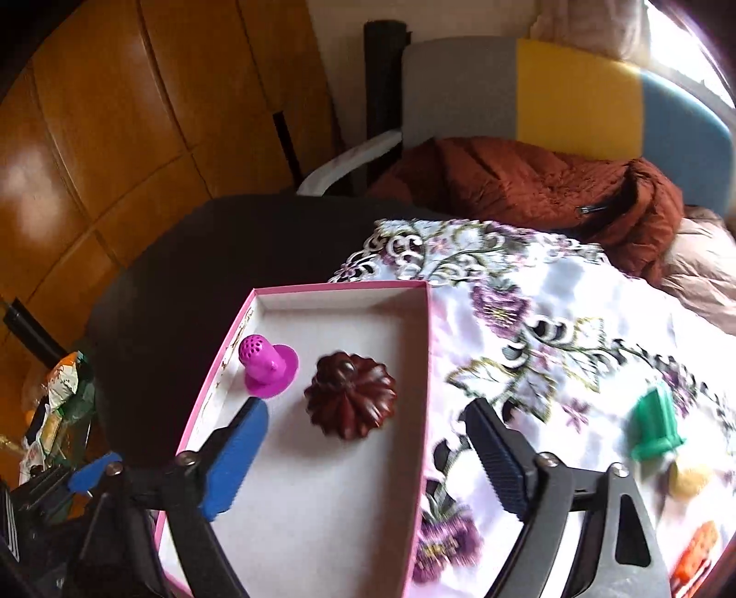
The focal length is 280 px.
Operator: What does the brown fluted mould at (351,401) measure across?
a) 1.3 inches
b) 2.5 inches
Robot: b
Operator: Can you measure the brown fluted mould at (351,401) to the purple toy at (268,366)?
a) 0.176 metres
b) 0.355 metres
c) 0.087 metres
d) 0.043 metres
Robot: c
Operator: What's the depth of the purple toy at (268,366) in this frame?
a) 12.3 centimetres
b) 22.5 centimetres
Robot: b
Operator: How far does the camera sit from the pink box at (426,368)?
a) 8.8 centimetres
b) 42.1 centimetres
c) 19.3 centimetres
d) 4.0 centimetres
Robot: c
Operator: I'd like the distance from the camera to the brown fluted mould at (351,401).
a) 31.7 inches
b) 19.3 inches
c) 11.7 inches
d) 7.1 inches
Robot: d
